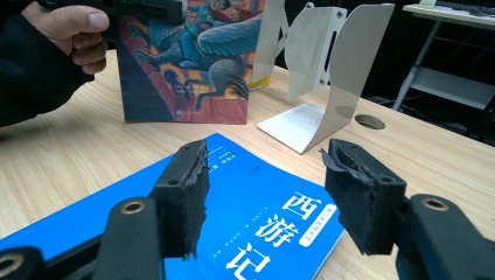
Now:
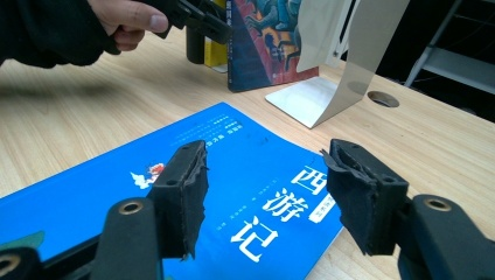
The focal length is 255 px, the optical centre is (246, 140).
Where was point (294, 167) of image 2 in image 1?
[285, 193]
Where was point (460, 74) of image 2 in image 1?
[447, 91]
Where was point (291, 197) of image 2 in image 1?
[282, 223]
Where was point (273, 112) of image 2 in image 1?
[265, 139]
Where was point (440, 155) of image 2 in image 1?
[426, 174]
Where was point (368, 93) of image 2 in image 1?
[355, 117]
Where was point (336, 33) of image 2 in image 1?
[321, 62]
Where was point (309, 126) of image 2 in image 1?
[300, 151]
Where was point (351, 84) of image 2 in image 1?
[339, 108]
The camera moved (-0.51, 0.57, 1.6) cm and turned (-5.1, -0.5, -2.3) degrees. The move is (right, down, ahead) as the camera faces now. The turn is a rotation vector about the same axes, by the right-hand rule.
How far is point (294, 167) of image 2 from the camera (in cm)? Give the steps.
Same point in image 1: (285, 193)
Lens distortion: small
Corrected for the turn = (285, 193) rotated by (5.1, 0.5, 2.3) degrees = (285, 171)
Shift in x = 285 − 294 = -9 px, too small to triangulate
Estimated depth ≈ 20.5 cm
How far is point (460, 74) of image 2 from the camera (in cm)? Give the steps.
Same point in image 1: (447, 91)
Lens distortion: small
Corrected for the turn = (447, 91) rotated by (5.1, 0.5, 2.3) degrees = (457, 75)
Shift in x = 457 − 460 = -3 px, too small to triangulate
Estimated depth ≈ 155.8 cm
